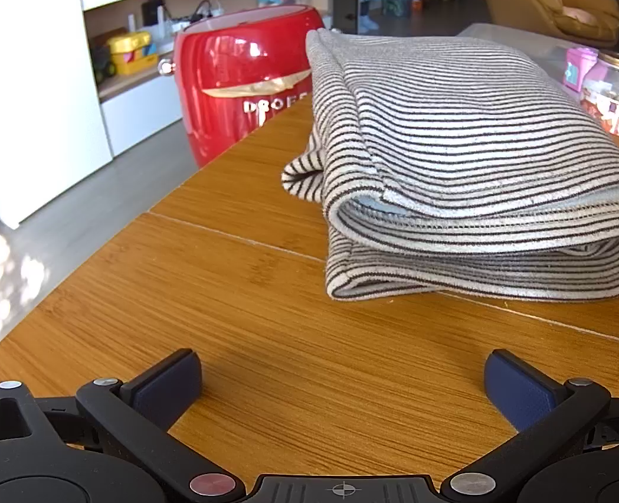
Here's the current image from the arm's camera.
Q: What distance separates the point at column 267, row 157 from the camera?
Options: 14.2 centimetres | 29.4 centimetres
A: 29.4 centimetres
Q: camera to the point at column 618, row 161 distance pls
Options: 94.4 centimetres | 15.9 centimetres | 28.8 centimetres | 52.1 centimetres
A: 15.9 centimetres
Q: Given the point at column 404, row 247 and the point at column 255, row 291, return the one closer to the camera.
Options: the point at column 404, row 247 | the point at column 255, row 291
A: the point at column 404, row 247
Q: Please tell me the depth of the point at column 237, row 468 as seen from the camera.
Options: 12.9 centimetres | 22.3 centimetres | 38.5 centimetres | 7.5 centimetres
A: 12.9 centimetres
